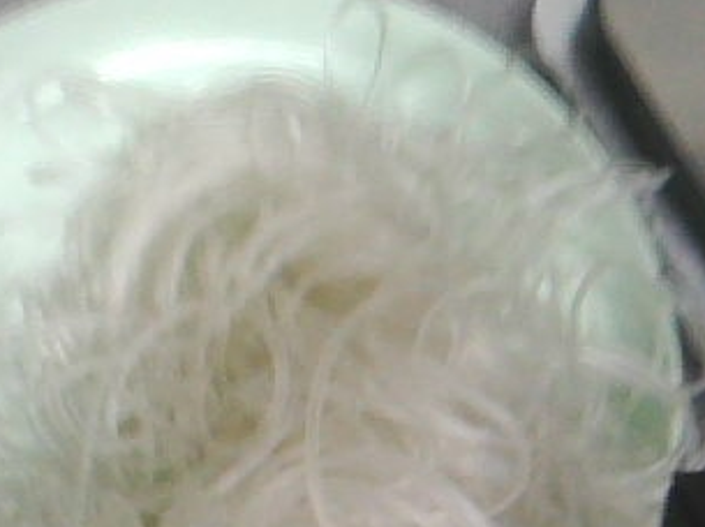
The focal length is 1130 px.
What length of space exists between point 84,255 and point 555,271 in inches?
4.00

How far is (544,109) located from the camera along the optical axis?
242 millimetres

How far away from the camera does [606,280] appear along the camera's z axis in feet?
0.778

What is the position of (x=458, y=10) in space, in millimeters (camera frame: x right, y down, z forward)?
(26, -61, 275)

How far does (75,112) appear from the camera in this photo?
0.836 ft

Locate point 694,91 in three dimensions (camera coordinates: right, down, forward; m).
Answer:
(0.068, -0.034, 0.230)

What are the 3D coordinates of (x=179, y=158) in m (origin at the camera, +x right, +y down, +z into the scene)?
(-0.039, -0.024, 0.254)

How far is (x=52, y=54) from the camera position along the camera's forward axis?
0.252 meters

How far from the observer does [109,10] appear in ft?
0.827

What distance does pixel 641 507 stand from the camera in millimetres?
210

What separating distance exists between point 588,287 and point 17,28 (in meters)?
0.135

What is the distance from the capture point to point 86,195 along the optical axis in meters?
0.251

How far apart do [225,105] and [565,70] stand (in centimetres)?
7.6

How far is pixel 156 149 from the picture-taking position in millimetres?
255

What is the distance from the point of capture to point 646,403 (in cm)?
22.2
